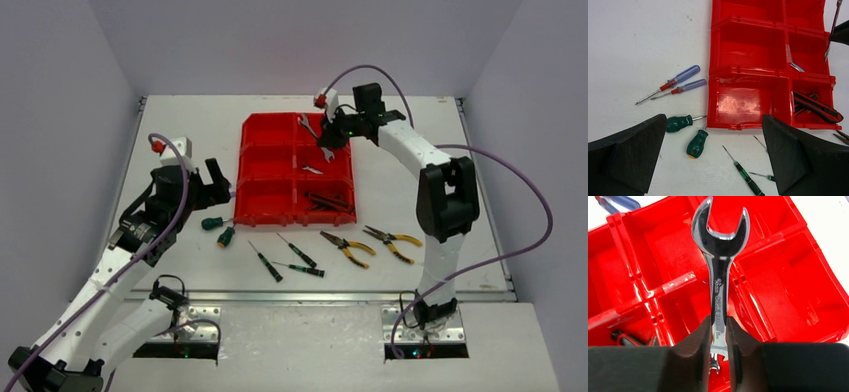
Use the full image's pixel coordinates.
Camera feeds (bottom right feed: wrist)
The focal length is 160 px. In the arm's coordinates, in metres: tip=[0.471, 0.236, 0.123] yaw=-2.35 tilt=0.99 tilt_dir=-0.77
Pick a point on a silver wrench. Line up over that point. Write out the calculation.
Silver wrench: at (719, 269)
Where the gripper would land: (718, 320)
Gap right in the image ≈ 0.002 m
Gap up in the image ≈ 0.035 m
Image right, in the arm's axes = (cos(yaw), sin(yaw)) = (cos(-2.35), sin(-2.35)) = (-0.703, -0.711)
Image up, in the arm's axes = (-sin(yaw), cos(yaw)) = (0.711, -0.703)
Move = gap right · image right + gap up · image up = 0.002 · (-0.703, -0.711) + 0.035 · (0.711, -0.703) = (0.023, -0.026) m
Target = tip + move = (0.471, 0.236) + (0.023, -0.026) = (0.494, 0.210) m
Length of the move = √(0.023² + (-0.026)²) = 0.035 m
Lined up already (within 0.02 m)? 0.035 ≥ 0.02, so no
